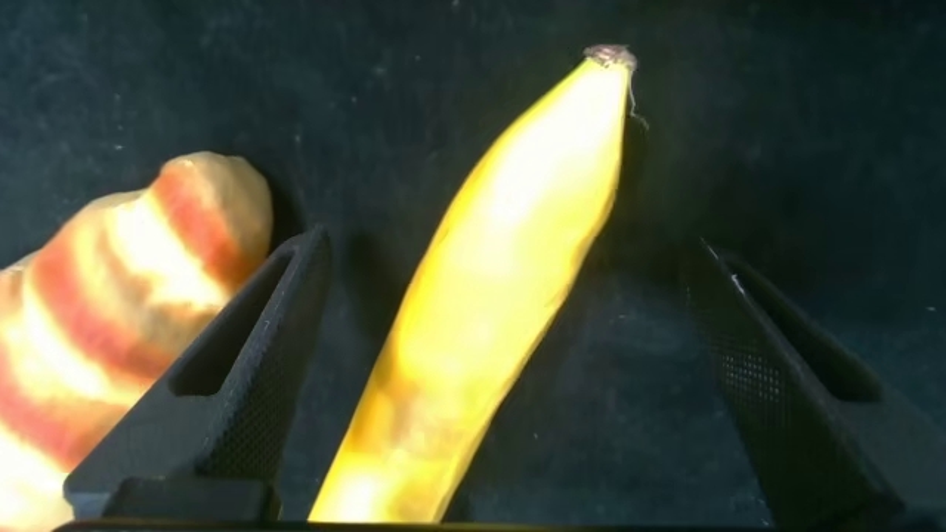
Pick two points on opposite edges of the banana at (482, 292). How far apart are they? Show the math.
Physical size ≈ 3.2 cm
Opposite edges: (422, 261), (548, 326)
Size in pixels = √((548 - 422)² + (326 - 261)²) = 142 px
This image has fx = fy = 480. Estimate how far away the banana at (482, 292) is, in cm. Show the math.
Distance = focal length × physical size / size in pixels = 480 × 3.2 / 142 = 10.8 cm
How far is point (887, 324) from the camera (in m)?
0.14
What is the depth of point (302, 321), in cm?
10.8
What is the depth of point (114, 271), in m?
0.11
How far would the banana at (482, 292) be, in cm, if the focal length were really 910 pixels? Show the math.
Distance = focal length × physical size / size in pixels = 910 × 3.2 / 142 = 20.5 cm
